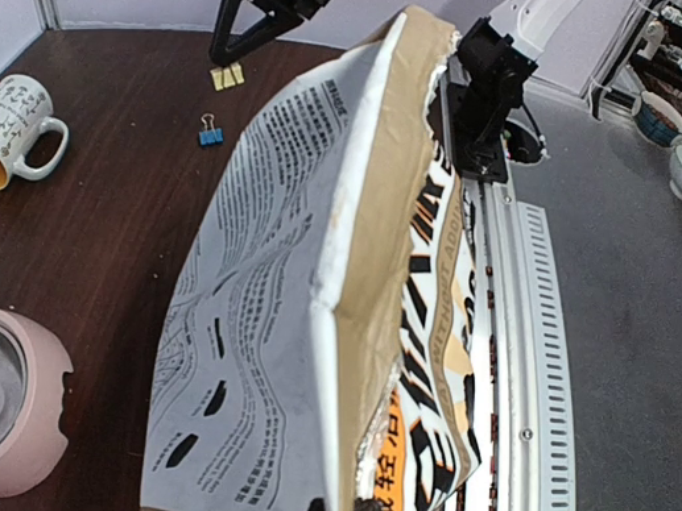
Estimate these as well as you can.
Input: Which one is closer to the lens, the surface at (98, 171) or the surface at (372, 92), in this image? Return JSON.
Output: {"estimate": "surface at (372, 92)"}
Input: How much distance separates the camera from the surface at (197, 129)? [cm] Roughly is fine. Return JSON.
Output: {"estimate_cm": 50}
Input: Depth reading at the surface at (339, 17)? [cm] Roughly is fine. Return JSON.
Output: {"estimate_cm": 65}
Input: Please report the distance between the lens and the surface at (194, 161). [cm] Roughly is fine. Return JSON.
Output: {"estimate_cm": 47}
